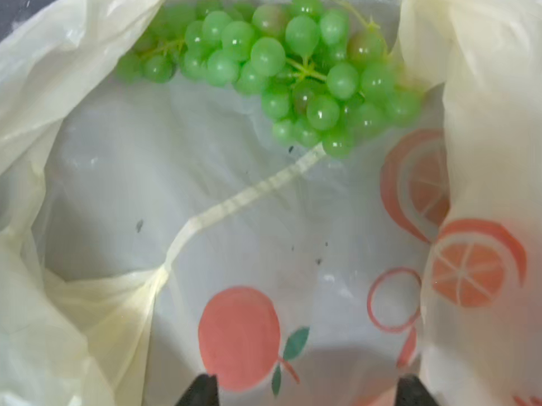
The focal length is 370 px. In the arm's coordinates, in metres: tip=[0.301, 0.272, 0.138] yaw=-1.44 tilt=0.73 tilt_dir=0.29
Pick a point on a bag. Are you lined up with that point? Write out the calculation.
Bag: at (180, 250)
Going straight down, the gripper lands at: (333, 328)
Error right in the picture: about -0.094 m
Error up in the picture: about 0.043 m
Picture right, in the arm's axes = (cos(yaw), sin(yaw)) = (cos(-1.44), sin(-1.44)) = (0.130, -0.991)
Picture up, in the arm's axes = (-sin(yaw), cos(yaw)) = (0.991, 0.130)
Move = error right * picture right + error up * picture up = -0.094 * (0.130, -0.991) + 0.043 * (0.991, 0.130) = (0.030, 0.099) m
Target = tip + move = (0.301, 0.272) + (0.030, 0.099) = (0.331, 0.371) m
Distance to move = sqrt(0.030^2 + 0.099^2) = 0.103 m
Lined up (within 0.02 m)? 0.103 >= 0.02, so no
